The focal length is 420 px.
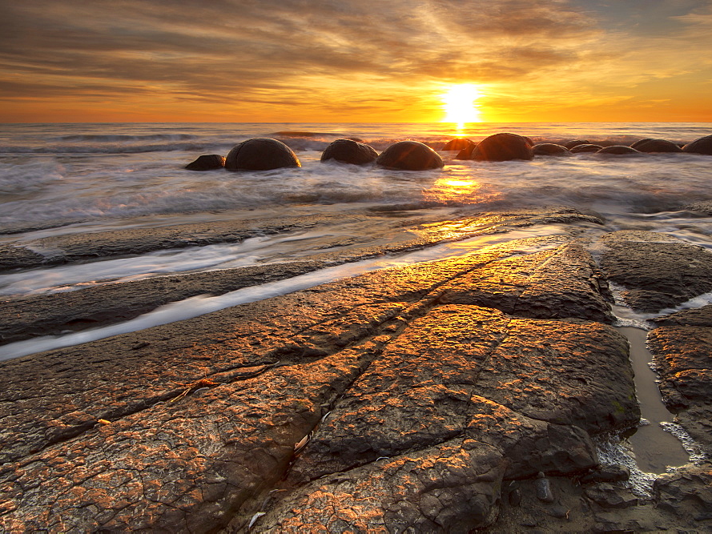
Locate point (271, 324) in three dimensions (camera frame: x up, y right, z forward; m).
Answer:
(-0.30, -0.43, 2.16)

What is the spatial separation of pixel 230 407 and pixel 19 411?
76 cm

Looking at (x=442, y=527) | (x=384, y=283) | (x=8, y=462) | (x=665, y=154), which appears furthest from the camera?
(x=665, y=154)

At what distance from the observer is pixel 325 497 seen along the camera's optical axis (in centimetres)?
117

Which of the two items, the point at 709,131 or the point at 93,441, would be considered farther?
the point at 709,131

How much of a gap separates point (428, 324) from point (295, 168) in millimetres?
9529

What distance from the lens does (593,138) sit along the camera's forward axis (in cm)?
2845

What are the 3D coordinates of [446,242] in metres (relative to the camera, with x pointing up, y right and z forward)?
(0.25, 0.90, 4.11)

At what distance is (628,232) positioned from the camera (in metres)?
4.21

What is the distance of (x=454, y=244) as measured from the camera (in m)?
3.99

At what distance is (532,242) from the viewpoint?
12.4 ft

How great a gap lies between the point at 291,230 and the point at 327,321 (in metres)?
2.92

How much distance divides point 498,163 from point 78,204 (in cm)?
1124

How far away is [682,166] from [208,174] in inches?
512

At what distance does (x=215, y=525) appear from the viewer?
44.5 inches

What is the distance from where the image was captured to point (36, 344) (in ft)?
7.37

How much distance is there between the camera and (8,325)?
2.42 metres

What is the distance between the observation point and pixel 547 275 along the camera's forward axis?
274 centimetres

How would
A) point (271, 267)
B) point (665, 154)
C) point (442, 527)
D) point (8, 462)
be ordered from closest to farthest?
1. point (442, 527)
2. point (8, 462)
3. point (271, 267)
4. point (665, 154)

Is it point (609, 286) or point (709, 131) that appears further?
point (709, 131)

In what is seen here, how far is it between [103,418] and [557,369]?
172cm

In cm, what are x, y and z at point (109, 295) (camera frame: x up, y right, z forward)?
(-19, -161, 279)

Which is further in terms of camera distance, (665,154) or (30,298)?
(665,154)
